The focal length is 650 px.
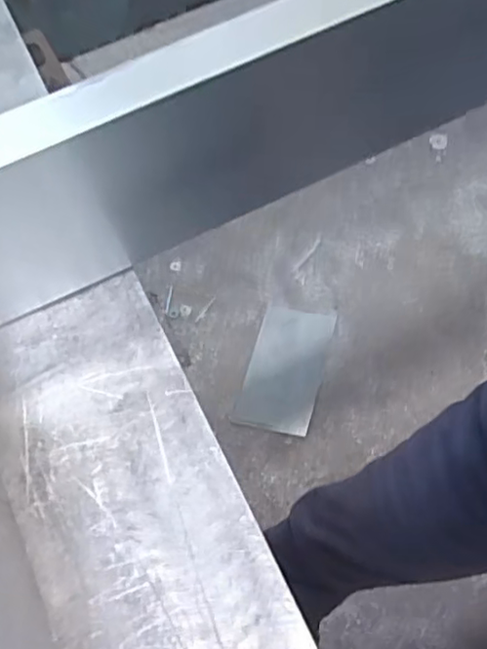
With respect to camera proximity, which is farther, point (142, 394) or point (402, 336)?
point (402, 336)

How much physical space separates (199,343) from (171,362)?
69.3 centimetres

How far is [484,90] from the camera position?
26.4 cm

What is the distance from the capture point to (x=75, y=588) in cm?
19.0

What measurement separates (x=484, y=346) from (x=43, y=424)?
0.744 m

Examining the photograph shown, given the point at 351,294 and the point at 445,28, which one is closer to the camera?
the point at 445,28

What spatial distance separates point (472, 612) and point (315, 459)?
25.6 centimetres

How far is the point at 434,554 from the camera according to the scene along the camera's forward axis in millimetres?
413

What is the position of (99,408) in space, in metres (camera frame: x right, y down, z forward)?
(-0.049, 0.030, 0.223)

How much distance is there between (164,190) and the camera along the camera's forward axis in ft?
0.764

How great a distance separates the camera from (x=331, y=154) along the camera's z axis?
0.254 metres

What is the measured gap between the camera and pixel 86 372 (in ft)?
0.761

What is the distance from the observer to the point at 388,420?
2.676ft

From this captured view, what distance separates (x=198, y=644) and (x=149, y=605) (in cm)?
1.9

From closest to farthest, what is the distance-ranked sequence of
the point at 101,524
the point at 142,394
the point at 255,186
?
1. the point at 101,524
2. the point at 142,394
3. the point at 255,186

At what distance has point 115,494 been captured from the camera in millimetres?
205

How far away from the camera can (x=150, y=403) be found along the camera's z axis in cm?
22.2

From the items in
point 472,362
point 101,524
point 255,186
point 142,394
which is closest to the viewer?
point 101,524

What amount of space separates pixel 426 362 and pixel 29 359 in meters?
0.689

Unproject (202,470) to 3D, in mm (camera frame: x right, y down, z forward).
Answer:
(-13, 48, 207)

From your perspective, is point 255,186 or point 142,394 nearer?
point 142,394

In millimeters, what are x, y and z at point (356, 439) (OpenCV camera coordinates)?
(144, 150, 805)

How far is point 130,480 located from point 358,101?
15.3 cm
